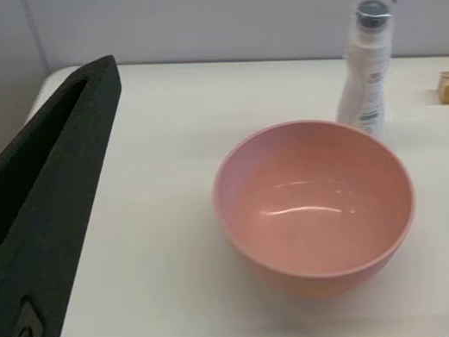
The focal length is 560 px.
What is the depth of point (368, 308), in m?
0.420
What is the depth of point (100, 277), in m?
0.439
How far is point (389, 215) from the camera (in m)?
0.433
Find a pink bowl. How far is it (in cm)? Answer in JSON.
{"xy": [311, 184], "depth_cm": 48.2}
